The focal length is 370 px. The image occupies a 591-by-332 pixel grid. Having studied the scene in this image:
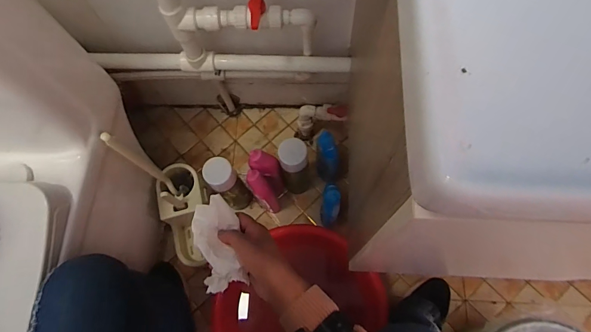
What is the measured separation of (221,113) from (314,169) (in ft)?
1.04

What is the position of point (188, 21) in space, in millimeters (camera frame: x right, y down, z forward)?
(-188, -254, 654)

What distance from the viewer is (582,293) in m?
0.88

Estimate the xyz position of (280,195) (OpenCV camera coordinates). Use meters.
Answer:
(-0.039, 0.079, 0.993)

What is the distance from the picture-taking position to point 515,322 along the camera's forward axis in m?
0.63

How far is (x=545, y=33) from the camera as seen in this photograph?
0.47 meters

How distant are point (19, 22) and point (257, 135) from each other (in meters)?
0.61

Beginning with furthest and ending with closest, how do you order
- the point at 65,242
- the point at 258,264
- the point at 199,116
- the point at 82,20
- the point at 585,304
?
the point at 199,116
the point at 585,304
the point at 82,20
the point at 65,242
the point at 258,264

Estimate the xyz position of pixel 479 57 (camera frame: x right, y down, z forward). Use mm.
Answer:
(275, -163, 558)

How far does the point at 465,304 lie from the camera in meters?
0.88

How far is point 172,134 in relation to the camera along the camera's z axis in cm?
106.2

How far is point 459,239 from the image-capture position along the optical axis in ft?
3.04

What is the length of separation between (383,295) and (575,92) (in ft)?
1.69

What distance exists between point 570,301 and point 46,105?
1.13 meters

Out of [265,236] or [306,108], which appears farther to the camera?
[306,108]

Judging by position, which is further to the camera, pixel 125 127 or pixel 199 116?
pixel 199 116

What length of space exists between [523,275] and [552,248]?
103mm

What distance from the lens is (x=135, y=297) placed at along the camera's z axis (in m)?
0.63

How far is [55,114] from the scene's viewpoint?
1.931 ft

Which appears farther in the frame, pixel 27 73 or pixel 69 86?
pixel 69 86

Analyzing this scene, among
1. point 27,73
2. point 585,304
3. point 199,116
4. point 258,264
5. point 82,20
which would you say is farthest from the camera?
point 199,116

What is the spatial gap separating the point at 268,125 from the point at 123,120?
16.27 inches

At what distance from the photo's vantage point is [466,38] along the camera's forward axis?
56.8 centimetres
